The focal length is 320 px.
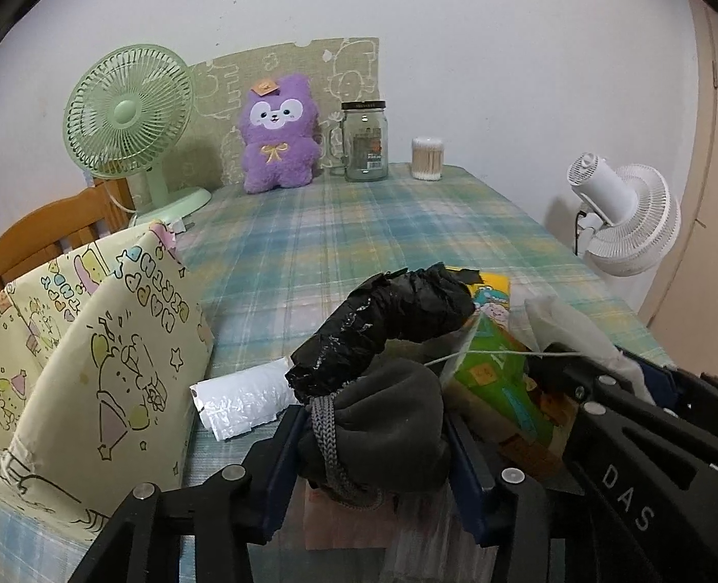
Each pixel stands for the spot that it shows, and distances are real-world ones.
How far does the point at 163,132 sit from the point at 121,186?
0.27m

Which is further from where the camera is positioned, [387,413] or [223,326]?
[223,326]

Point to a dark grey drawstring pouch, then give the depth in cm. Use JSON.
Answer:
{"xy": [382, 430], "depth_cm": 9.3}

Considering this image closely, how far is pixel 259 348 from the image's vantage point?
20.2cm

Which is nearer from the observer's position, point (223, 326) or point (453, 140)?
point (223, 326)

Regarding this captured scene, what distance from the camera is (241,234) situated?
1.194 feet

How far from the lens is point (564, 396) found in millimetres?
114

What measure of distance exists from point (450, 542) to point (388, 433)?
52 millimetres

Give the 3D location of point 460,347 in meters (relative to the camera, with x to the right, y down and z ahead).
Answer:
(0.046, 0.025, 0.134)

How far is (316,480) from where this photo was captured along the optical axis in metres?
0.09

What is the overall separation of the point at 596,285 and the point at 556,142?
54.7 cm

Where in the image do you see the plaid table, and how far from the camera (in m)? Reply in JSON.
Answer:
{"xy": [376, 231], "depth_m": 0.340}

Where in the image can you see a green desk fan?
[126, 123]

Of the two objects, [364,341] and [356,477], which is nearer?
[356,477]

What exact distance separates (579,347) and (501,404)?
0.04m

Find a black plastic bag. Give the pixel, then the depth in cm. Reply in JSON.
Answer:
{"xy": [387, 323], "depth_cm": 14.4}

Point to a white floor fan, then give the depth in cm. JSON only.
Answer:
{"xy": [622, 215], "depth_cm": 47.8}

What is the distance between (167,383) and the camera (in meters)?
0.13

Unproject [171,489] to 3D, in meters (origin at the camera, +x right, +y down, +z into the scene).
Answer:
(-0.088, 0.087, 0.105)

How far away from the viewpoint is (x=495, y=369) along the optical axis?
0.392 feet

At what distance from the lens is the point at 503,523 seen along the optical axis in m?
0.05

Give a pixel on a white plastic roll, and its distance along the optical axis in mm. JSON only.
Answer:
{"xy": [244, 400], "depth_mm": 149}

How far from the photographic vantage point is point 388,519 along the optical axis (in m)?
0.11
